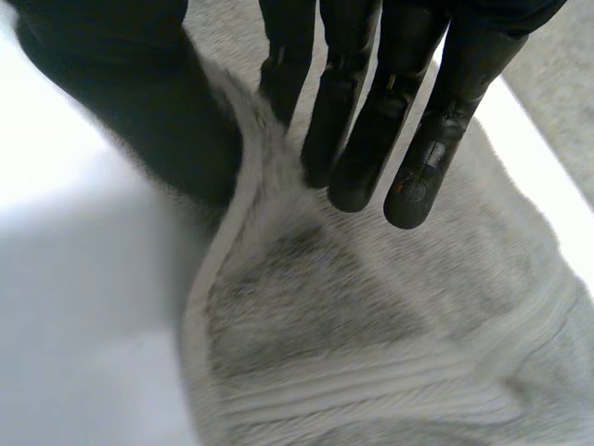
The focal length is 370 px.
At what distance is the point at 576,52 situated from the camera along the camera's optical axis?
516 millimetres

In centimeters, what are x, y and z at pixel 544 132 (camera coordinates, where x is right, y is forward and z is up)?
(38.9, 56.2, 13.6)

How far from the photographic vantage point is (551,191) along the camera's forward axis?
50.6 centimetres

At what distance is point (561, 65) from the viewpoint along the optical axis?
53.1 cm

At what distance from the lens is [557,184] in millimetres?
523

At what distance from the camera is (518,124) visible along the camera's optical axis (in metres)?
0.542

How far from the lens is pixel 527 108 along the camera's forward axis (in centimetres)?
56.9

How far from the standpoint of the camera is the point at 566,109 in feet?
1.765

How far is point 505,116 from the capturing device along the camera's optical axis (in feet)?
1.753

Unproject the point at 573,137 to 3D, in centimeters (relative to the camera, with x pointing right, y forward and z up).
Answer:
(41.7, 54.0, 12.2)

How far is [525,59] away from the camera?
560 mm

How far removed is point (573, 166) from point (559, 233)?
14.3 centimetres

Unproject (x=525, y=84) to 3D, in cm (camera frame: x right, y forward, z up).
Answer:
(36.3, 56.7, 21.3)
